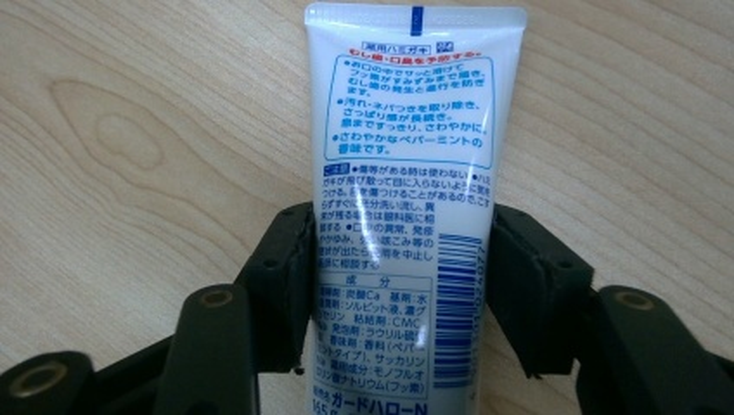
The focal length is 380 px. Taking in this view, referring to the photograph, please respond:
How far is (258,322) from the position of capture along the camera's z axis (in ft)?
0.227

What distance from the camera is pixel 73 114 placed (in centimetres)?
11.8

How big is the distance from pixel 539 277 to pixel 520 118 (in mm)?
58

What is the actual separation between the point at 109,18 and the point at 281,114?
2.54 inches

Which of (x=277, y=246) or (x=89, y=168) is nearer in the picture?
(x=277, y=246)

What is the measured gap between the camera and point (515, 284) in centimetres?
7.7

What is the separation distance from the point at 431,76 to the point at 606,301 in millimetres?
65

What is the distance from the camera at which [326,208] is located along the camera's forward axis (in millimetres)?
79

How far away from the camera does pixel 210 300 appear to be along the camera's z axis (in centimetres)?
6.5

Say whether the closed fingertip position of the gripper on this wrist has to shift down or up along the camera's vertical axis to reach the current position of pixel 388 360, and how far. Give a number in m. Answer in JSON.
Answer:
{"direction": "down", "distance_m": 0.023}

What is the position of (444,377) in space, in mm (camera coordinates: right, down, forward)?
(16, 35, 78)

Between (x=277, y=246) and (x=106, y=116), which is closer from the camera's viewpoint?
(x=277, y=246)

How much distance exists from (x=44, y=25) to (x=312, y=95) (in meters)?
0.096

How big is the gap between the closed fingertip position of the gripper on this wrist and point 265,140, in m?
0.049

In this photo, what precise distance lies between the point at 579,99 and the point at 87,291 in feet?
0.521

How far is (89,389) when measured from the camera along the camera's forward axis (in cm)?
5.3

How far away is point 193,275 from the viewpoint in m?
0.113

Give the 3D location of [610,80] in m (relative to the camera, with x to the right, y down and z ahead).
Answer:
(0.071, -0.037, 0.108)

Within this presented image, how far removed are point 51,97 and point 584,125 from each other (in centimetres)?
16.4

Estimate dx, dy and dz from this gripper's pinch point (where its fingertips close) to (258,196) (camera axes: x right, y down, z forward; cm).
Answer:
(-4.1, -1.2, 0.1)

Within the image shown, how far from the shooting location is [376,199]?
85mm

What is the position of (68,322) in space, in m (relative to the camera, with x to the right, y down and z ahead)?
(-0.092, 0.035, 0.115)

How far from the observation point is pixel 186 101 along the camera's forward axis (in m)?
0.116

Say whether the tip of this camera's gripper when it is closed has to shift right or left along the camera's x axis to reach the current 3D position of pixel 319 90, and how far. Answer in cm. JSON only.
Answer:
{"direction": "left", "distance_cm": 2.1}
